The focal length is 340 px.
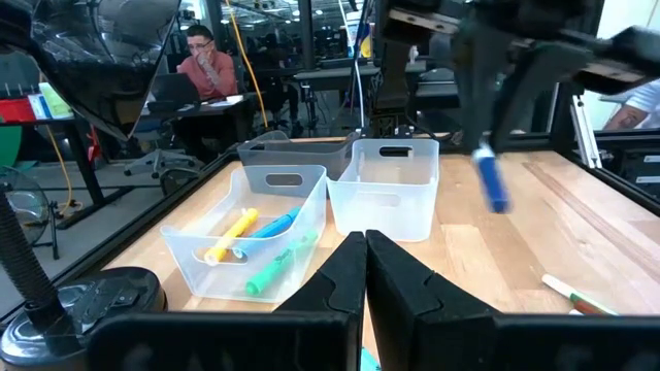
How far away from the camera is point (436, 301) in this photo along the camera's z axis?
62 mm

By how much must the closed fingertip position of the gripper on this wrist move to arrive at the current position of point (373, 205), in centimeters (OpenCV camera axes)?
(4.1, 0.1, 31.2)

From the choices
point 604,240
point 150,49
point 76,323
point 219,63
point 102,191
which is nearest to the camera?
point 150,49

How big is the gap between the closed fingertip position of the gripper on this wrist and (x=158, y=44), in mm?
226

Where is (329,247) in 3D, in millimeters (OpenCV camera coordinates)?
(-5, 74, 424)

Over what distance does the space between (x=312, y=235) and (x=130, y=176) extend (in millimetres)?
3396

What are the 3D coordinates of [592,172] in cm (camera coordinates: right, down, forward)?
(44.4, -2.9, 56.7)

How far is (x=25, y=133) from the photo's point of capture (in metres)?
3.474

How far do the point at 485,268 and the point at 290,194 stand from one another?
0.309 metres

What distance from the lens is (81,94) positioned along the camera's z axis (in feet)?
0.806

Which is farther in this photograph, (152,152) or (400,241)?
(152,152)

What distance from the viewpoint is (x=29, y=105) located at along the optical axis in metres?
2.131

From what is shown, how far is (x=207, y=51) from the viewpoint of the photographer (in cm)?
217.6

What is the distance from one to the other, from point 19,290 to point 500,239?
48.6 centimetres

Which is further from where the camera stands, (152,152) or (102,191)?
(152,152)

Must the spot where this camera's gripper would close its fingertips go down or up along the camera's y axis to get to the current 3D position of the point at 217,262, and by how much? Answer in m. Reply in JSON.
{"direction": "down", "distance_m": 0.051}

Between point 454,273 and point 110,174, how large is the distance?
3.767m

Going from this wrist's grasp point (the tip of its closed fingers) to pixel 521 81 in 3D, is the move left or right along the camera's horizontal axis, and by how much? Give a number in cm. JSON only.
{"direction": "right", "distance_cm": 10.9}

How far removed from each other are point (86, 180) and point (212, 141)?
1.187 metres

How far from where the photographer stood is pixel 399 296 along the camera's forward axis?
0.219 ft

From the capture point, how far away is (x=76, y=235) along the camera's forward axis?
221.1cm

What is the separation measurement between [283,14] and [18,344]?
3.434 meters

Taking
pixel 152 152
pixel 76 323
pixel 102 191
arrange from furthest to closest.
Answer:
1. pixel 152 152
2. pixel 102 191
3. pixel 76 323

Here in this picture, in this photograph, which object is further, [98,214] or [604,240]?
[98,214]

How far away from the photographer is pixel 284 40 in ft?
10.666

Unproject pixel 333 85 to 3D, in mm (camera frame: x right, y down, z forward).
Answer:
(1, -360, 1150)

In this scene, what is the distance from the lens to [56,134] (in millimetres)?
2886
